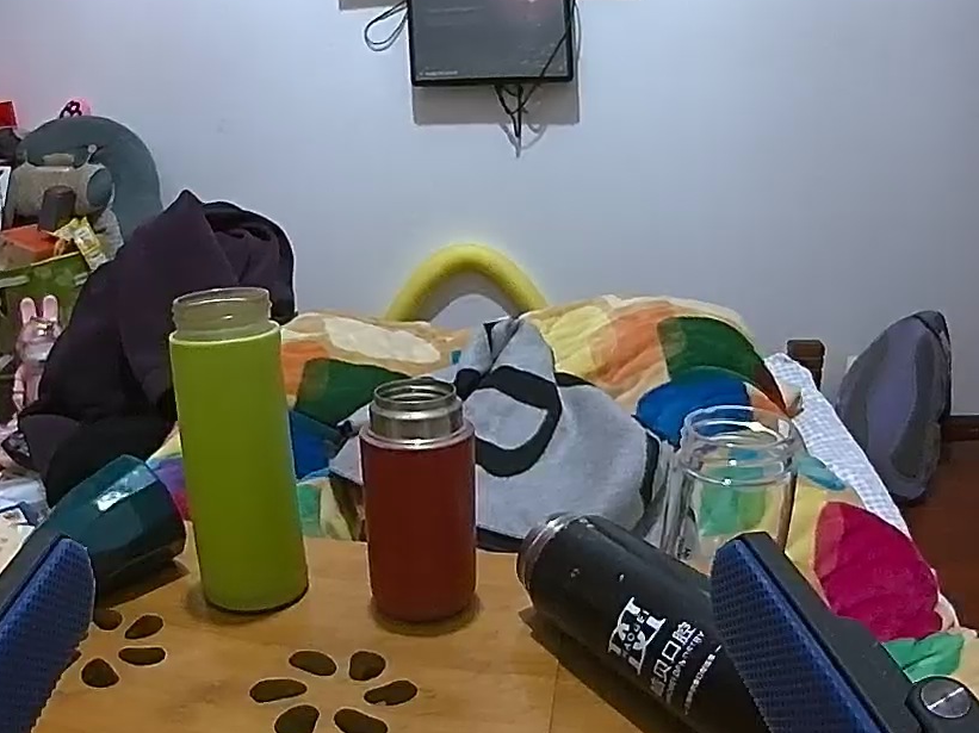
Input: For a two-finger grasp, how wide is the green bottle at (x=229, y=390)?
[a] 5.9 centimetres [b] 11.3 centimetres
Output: [a] 5.9 centimetres
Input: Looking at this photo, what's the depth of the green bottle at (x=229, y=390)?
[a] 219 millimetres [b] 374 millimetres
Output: [b] 374 millimetres
